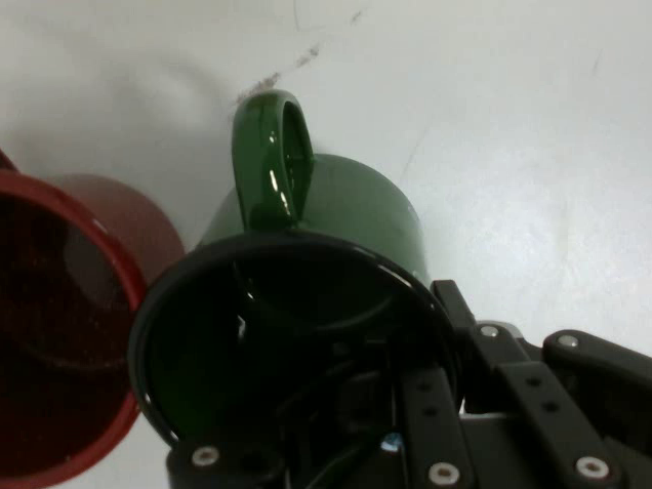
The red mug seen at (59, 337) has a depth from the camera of 28 cm.
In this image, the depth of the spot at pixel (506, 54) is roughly 28 cm.
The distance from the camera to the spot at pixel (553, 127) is 28 cm.
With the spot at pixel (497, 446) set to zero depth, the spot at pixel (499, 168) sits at 17 cm.
